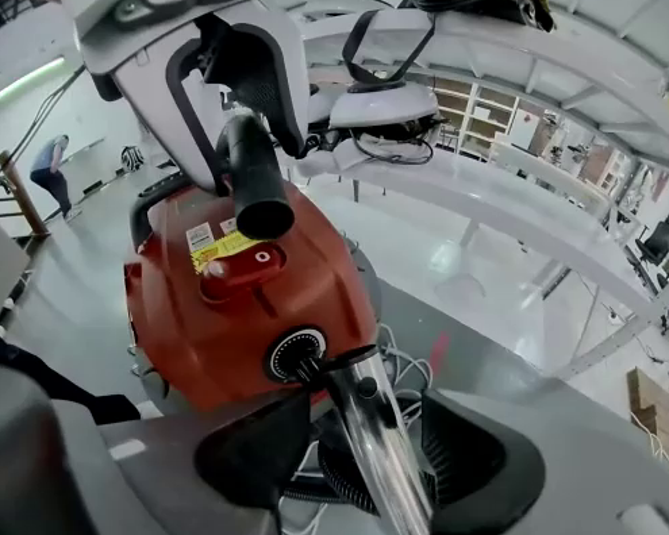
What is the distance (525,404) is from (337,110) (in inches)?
40.16

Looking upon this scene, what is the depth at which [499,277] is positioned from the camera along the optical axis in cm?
83.6

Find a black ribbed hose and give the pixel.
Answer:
(331, 477)

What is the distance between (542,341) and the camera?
55.4 centimetres

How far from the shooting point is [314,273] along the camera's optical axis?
0.450 ft

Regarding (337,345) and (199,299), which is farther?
(337,345)

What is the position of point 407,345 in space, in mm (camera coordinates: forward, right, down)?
(516, 200, 216)

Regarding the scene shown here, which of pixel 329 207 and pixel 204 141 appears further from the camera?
pixel 329 207

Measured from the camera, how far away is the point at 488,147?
140.82 inches

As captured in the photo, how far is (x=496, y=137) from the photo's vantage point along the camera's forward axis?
3.267 meters

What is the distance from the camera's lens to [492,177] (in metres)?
0.551

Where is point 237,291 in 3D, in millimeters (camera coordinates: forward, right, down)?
(118, -58, 13)

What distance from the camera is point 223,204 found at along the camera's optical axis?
0.188 m

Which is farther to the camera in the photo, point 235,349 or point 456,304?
point 456,304

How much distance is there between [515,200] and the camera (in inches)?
16.55

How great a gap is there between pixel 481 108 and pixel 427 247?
195.96 inches

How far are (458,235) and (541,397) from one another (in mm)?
987

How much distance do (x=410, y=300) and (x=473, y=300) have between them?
1.167 ft
